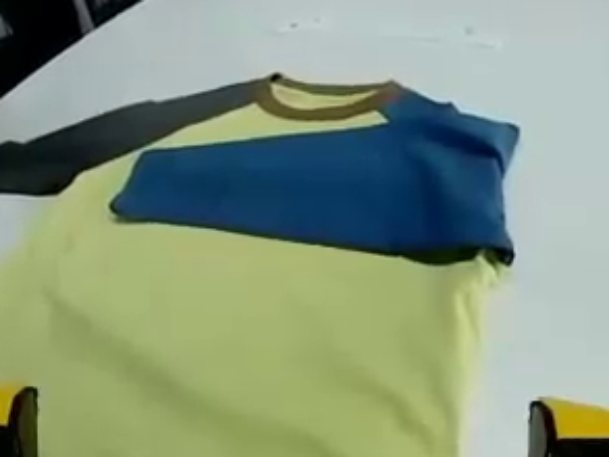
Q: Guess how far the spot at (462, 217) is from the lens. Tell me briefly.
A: About 0.247 m.
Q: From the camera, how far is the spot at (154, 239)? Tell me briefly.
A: Close to 0.294 m.
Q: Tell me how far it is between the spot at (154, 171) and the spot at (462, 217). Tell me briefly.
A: About 0.240 m, straight-line.
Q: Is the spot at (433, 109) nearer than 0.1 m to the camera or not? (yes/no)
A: no
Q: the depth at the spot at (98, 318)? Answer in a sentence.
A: It's roughly 0.252 m from the lens.
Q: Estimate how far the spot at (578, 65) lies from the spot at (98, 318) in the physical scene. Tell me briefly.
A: About 0.506 m apart.
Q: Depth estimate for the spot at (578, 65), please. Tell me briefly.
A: Close to 0.385 m.
